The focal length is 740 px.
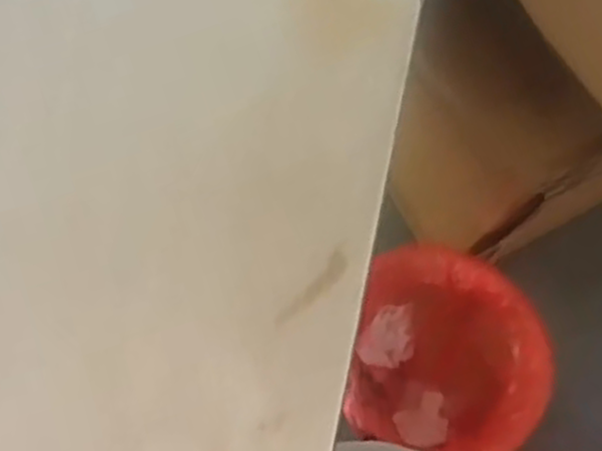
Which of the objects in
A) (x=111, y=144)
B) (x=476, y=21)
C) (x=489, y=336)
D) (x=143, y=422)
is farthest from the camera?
(x=489, y=336)

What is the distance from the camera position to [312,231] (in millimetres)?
400

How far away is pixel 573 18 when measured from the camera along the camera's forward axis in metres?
1.024

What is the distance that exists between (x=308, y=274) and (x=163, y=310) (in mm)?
78

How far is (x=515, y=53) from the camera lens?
2.725ft

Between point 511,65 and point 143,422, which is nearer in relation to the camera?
point 143,422

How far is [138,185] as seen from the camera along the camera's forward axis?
40.1cm

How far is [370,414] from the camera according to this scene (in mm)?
897

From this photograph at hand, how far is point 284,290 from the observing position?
39.1cm

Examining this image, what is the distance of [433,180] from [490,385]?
0.266 m

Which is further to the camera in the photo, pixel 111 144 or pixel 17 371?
pixel 111 144

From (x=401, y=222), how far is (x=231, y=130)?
851 mm

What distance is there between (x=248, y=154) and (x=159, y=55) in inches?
3.22

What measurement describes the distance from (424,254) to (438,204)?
12.8 cm

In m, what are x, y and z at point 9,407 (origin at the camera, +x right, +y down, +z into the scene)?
(-0.144, 0.089, 0.362)

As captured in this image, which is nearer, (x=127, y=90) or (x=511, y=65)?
(x=127, y=90)

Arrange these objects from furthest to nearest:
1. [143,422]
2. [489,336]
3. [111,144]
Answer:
1. [489,336]
2. [111,144]
3. [143,422]

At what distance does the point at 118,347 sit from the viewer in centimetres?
37.5

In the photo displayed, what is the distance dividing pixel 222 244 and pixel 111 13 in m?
0.160

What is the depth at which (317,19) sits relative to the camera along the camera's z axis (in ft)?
1.380

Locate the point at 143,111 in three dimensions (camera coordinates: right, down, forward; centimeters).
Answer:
(-9.1, -6.5, 41.2)

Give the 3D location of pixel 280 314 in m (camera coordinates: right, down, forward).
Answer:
(-0.012, 0.045, 0.387)

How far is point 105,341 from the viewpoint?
0.376m
